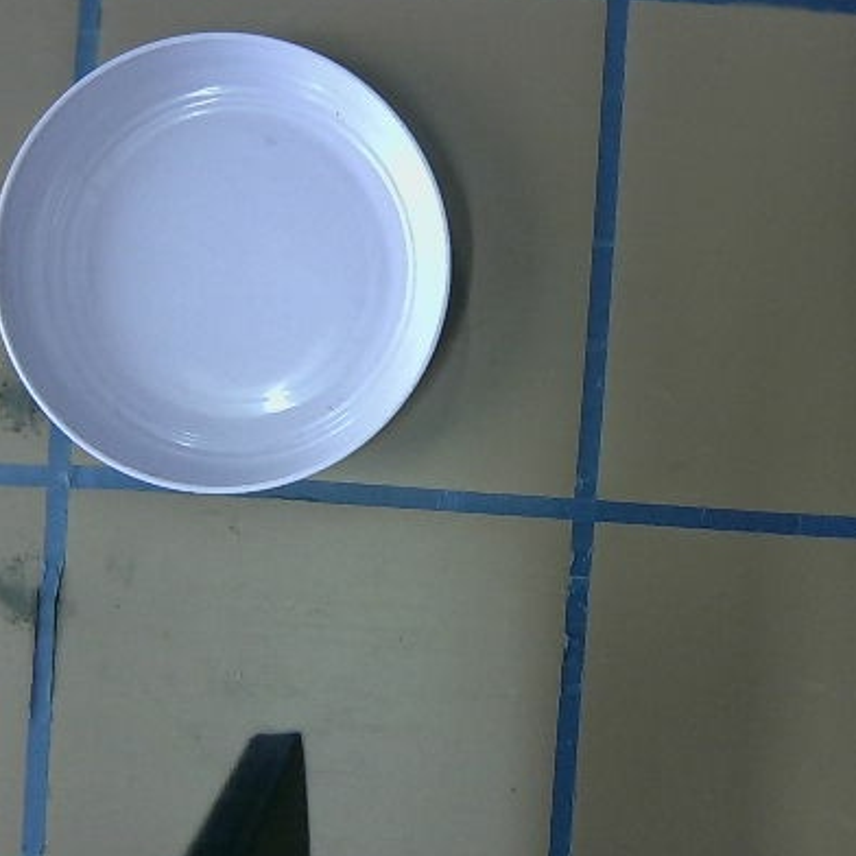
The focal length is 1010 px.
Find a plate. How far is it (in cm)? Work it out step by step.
Pixel: (223, 234)
Endpoints: (220, 33), (220, 492)
Span in the image = 492 − 33 = 459 px
Physical span ≈ 19.7 cm
Depth = focal length × physical span / span in the image = 1010 × 19.7 / 459 = 43.3 cm
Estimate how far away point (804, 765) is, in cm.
45.8
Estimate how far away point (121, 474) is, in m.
0.458
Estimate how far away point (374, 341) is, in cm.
45.3
